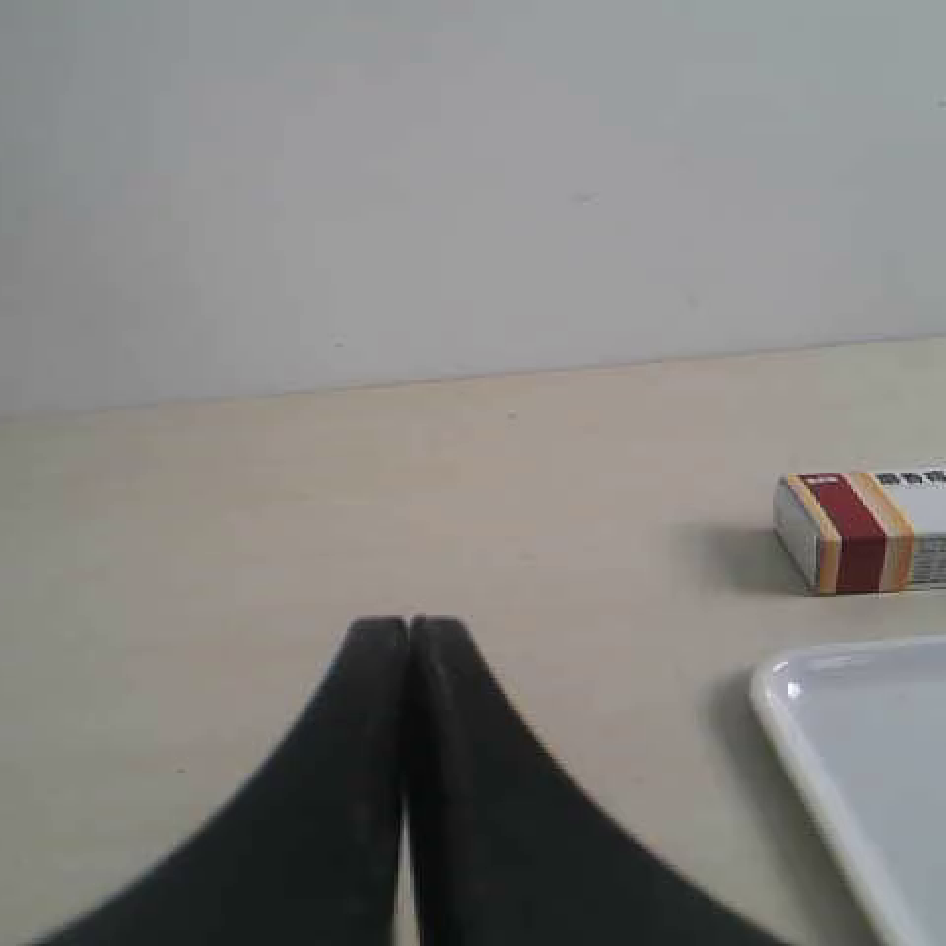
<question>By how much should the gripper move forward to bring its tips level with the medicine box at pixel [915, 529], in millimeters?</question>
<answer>Estimated 286 mm.</answer>
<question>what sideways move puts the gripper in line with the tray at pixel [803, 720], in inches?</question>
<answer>It comes to 5.8 in right.</answer>
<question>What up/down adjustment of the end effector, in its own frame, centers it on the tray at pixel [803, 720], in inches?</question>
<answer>Move the gripper 6.4 in down.</answer>
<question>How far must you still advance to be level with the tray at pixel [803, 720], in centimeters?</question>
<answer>Roughly 20.8 cm.</answer>
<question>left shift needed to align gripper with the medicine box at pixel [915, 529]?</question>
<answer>No.</answer>
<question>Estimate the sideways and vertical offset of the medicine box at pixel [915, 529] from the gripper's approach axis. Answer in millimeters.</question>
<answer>Shift 222 mm right and 120 mm down.</answer>
